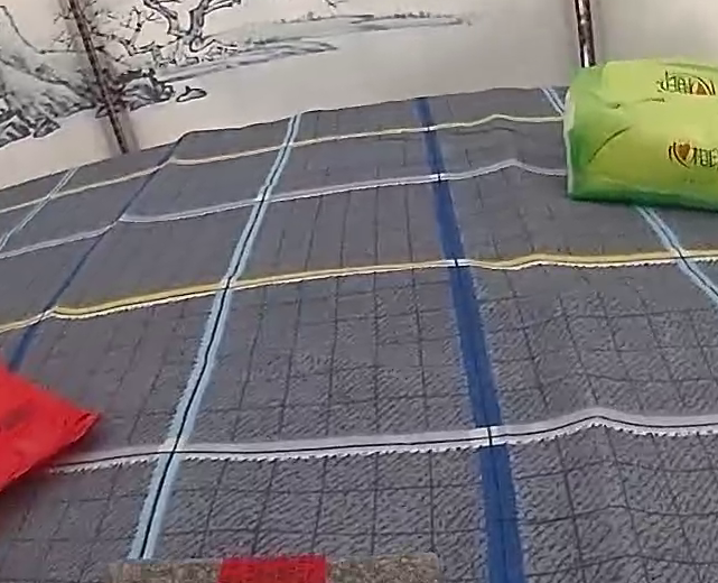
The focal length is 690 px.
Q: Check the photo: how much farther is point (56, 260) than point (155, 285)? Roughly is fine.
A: 6 cm
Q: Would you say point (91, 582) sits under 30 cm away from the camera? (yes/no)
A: yes
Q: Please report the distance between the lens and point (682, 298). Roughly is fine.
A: 26 cm
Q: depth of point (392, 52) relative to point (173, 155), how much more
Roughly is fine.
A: 12 cm
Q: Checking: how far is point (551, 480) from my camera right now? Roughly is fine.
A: 19 cm
